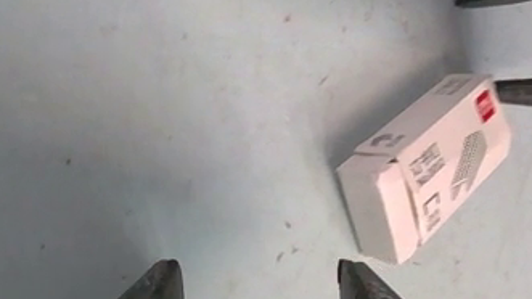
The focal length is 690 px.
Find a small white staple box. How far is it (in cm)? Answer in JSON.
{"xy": [412, 172], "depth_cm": 18.6}
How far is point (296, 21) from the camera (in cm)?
18.2
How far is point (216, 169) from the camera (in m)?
0.165
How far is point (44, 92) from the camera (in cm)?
13.6
